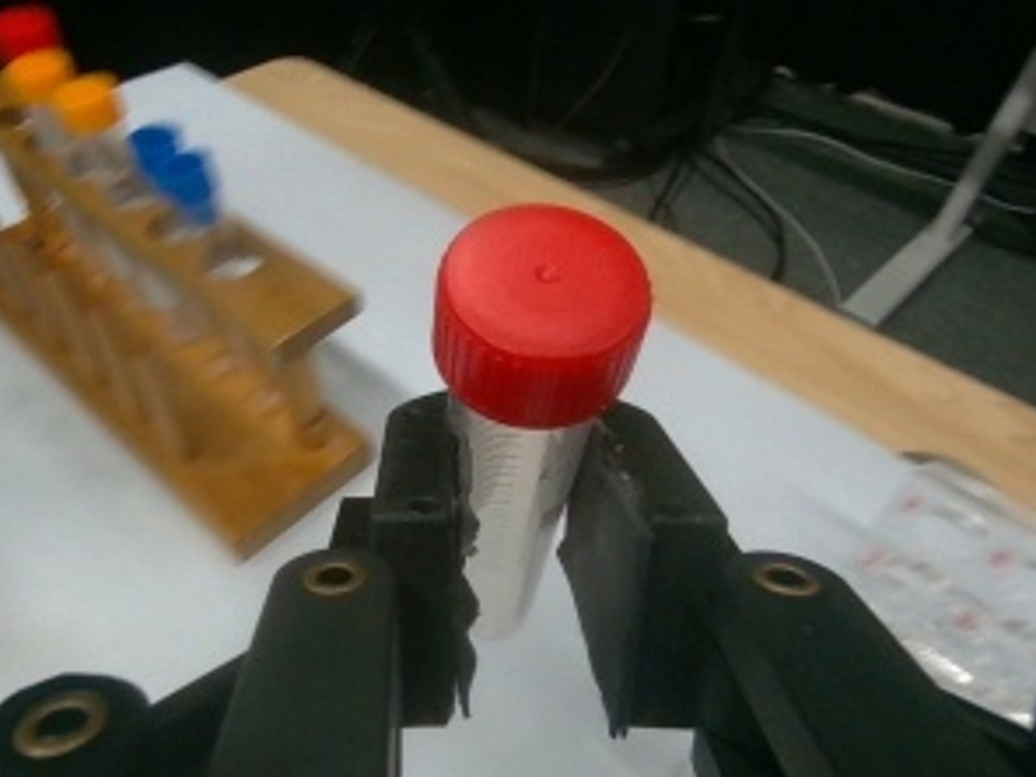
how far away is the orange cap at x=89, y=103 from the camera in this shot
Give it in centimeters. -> Approximately 25.2 centimeters.
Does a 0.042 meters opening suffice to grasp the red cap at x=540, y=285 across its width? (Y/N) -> Y
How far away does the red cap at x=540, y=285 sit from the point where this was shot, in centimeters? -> About 6.5 centimeters from the camera.
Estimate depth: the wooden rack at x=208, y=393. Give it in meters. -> 0.313 meters from the camera.
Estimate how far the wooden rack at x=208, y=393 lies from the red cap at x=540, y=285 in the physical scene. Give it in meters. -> Somewhere around 0.269 meters.
